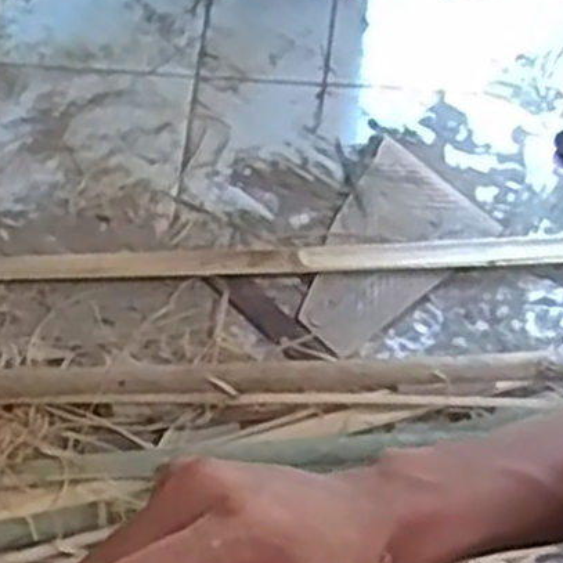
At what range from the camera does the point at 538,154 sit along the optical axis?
52.79 inches

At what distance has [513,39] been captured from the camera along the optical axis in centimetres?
144.7

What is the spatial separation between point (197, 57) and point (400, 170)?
0.317m

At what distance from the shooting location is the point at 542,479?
43.5 centimetres

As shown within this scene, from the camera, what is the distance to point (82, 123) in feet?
4.413

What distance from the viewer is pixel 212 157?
131.7 centimetres

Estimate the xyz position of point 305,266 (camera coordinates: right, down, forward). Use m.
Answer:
(0.026, -0.016, 1.214)

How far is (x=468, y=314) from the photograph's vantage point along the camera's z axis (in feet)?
3.944

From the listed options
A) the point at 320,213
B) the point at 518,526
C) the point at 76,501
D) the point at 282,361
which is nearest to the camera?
the point at 518,526

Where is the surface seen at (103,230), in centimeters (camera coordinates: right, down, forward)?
(-20.3, -5.8, 125.0)

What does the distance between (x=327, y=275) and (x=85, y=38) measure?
0.486 meters

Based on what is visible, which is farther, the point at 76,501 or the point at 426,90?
the point at 426,90

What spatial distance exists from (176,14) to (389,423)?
67.2 cm

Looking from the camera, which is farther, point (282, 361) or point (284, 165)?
point (284, 165)

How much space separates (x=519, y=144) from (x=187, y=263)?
0.445 meters

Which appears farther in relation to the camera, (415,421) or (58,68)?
(58,68)

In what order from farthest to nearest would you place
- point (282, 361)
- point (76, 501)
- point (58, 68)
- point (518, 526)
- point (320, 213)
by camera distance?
1. point (58, 68)
2. point (320, 213)
3. point (282, 361)
4. point (76, 501)
5. point (518, 526)

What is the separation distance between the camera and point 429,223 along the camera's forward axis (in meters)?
1.257

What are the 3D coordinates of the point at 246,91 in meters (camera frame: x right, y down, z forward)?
(-0.044, -0.239, 1.399)

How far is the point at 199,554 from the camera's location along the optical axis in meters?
0.330

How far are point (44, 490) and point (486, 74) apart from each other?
30.53 inches

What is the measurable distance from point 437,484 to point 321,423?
2.151ft

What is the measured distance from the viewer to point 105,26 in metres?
1.442
